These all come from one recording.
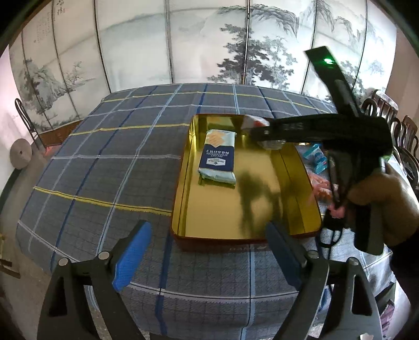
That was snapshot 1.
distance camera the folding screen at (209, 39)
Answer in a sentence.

I'd say 713 mm.

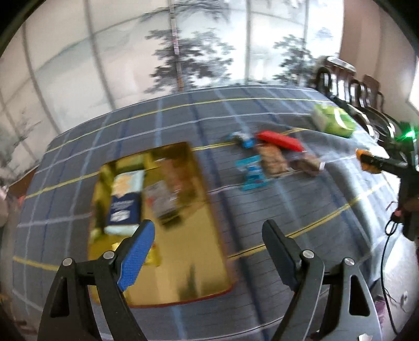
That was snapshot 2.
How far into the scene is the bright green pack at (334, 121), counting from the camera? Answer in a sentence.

It's roughly 329 mm from the lens.

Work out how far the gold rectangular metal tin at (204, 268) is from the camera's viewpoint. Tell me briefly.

Somewhere near 191 mm.

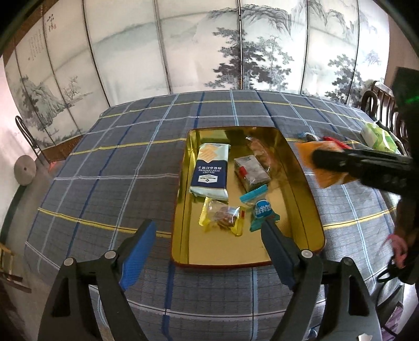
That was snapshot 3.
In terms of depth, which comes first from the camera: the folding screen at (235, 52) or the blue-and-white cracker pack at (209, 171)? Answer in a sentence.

The blue-and-white cracker pack sits closer.

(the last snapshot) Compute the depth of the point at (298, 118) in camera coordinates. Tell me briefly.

About 404 mm.

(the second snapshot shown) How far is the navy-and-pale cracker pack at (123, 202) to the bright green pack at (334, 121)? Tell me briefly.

Roughly 535 mm.

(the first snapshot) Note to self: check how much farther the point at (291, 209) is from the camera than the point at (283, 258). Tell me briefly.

Something like 143 mm.

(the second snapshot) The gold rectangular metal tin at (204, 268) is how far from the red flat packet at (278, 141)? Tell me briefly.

About 270 mm apart.

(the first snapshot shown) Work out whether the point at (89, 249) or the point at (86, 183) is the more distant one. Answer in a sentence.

The point at (86, 183) sits farther back.

